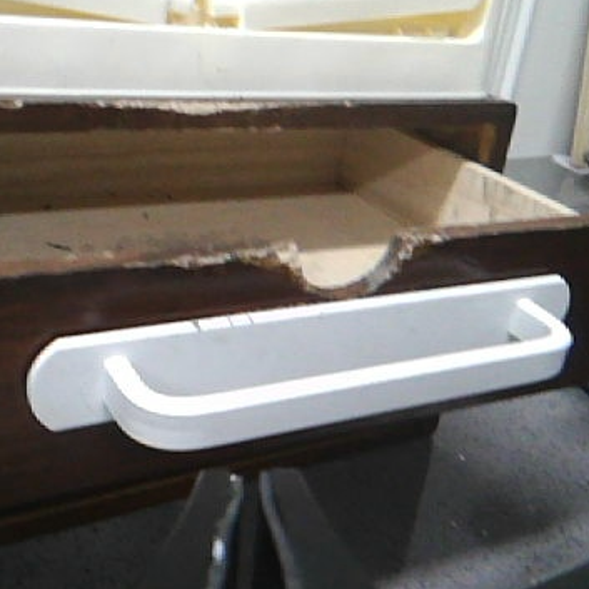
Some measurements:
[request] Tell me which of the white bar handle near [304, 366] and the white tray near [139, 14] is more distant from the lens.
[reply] white tray
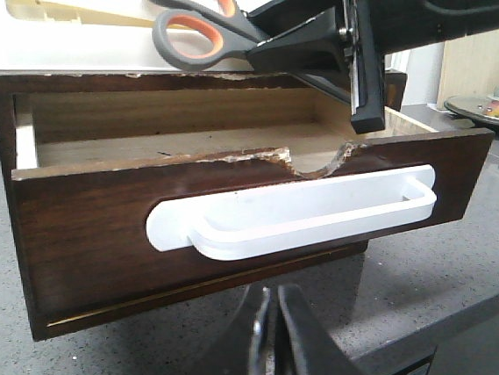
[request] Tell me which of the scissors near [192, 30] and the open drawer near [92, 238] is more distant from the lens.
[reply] scissors
